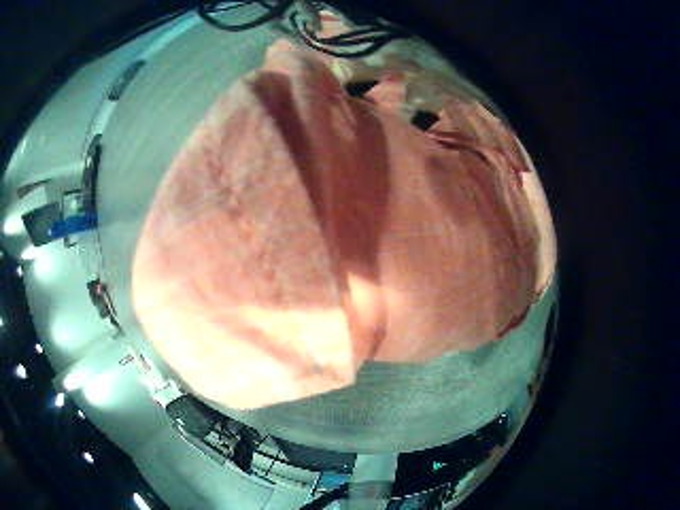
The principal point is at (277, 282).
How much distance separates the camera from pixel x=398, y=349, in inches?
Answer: Approximately 2.9 in.
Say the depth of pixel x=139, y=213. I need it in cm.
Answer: Approximately 16.8 cm.
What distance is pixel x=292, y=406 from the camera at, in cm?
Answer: Approximately 14.9 cm.
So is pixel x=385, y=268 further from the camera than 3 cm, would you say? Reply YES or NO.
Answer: YES.
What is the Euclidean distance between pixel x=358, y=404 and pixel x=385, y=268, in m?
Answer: Approximately 0.127 m.
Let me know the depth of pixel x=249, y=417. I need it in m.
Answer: Approximately 0.211 m.
